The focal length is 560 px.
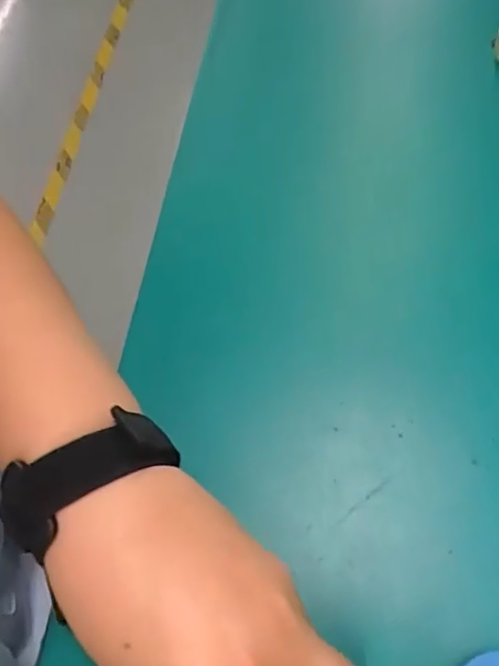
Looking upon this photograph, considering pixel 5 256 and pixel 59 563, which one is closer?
pixel 59 563

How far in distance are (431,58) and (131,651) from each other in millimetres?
1169

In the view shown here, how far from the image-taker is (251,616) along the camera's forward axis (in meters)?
0.182

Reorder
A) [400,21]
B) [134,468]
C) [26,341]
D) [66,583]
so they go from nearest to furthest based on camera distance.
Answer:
[66,583]
[134,468]
[26,341]
[400,21]

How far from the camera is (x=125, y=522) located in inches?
7.62

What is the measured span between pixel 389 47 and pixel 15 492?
1.100 m

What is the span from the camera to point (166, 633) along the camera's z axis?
177mm

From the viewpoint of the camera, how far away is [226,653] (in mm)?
174

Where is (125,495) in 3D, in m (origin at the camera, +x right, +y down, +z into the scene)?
(-0.045, 0.060, 0.203)

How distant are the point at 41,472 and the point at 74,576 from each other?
1.58 inches

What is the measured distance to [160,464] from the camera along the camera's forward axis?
0.222m

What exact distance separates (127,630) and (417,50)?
3.735 feet

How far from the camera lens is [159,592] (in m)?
0.184

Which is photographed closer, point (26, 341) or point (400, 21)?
point (26, 341)

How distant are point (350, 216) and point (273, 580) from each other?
92.8 cm

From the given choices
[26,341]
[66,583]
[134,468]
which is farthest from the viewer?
[26,341]

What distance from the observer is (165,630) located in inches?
6.98

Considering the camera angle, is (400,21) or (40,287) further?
(400,21)

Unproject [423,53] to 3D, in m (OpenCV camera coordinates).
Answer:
(0.332, -0.530, 1.077)

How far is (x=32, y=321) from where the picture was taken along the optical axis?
266mm

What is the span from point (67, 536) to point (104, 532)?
0.014 meters

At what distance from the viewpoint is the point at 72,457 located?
0.696ft

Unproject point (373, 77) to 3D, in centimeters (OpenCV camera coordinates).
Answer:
(24.9, -50.8, 113.2)
